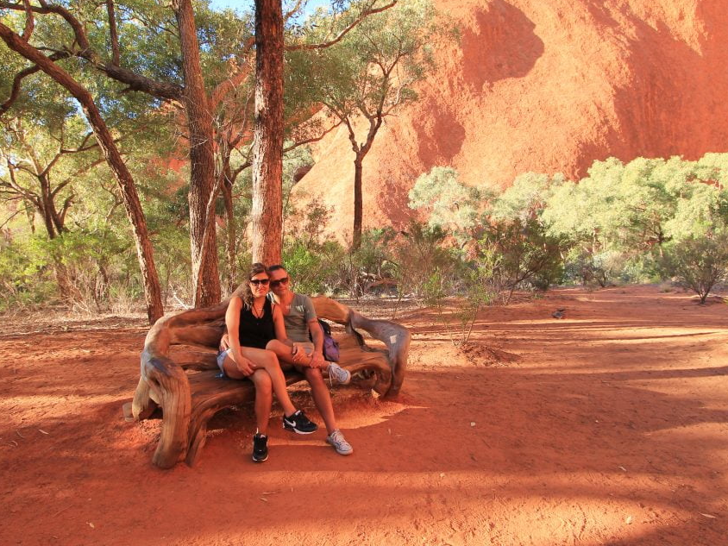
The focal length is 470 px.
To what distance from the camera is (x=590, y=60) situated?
1478 inches

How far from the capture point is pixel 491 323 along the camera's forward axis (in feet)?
27.5

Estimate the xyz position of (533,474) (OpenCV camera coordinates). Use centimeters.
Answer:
(101, 120, 283)

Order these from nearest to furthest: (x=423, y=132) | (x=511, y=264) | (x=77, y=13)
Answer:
1. (x=77, y=13)
2. (x=511, y=264)
3. (x=423, y=132)

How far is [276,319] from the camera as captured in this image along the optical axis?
3.28 meters

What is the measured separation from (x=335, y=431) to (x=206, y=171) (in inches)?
197

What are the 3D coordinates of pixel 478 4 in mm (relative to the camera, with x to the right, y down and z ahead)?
(9202, -21657, 38388)

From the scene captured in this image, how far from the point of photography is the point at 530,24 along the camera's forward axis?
129 feet

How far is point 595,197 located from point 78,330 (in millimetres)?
23477

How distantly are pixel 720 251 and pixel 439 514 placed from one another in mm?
12671

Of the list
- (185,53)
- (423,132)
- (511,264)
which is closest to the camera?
(185,53)

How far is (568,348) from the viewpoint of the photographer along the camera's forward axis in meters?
6.40

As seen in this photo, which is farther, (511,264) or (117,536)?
(511,264)

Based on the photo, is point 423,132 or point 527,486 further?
point 423,132

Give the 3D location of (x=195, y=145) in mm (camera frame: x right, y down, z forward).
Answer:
(-2355, -1781, 6537)

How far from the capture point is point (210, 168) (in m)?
6.82

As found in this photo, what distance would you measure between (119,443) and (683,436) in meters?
3.84

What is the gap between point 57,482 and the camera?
253 cm

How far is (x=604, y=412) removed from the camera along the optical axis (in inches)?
153

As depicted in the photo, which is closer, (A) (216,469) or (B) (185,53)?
(A) (216,469)

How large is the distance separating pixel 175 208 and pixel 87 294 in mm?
5806

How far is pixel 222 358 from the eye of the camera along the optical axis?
307 centimetres

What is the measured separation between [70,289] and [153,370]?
7.24 meters
